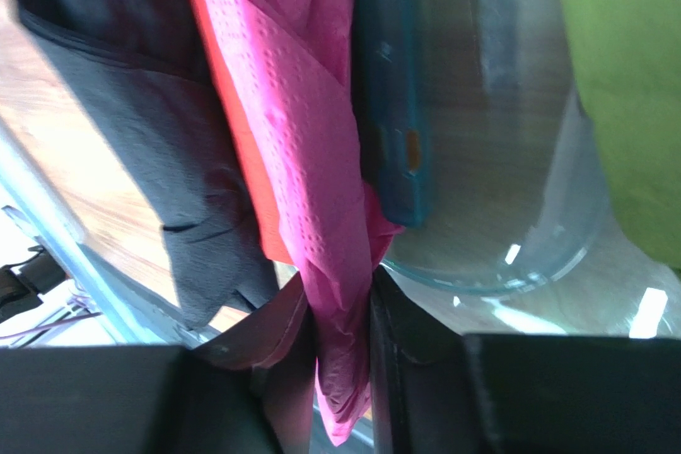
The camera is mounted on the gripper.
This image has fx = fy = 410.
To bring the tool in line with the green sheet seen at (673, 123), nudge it right.
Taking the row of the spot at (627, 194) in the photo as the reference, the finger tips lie below it.
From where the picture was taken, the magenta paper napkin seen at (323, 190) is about 88 mm away.
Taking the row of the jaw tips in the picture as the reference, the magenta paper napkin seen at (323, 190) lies above it.
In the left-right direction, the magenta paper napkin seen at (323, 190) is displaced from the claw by 3 mm to the left.
